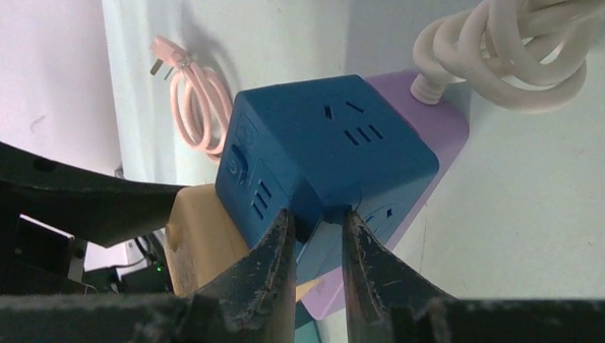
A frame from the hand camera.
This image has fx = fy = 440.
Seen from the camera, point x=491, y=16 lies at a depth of 12 centimetres.
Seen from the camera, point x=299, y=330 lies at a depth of 33 centimetres.
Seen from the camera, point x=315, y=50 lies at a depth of 27 centimetres.
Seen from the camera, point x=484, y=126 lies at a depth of 18 centimetres.
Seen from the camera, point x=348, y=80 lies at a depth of 17 centimetres.
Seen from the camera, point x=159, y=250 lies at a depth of 70 centimetres.
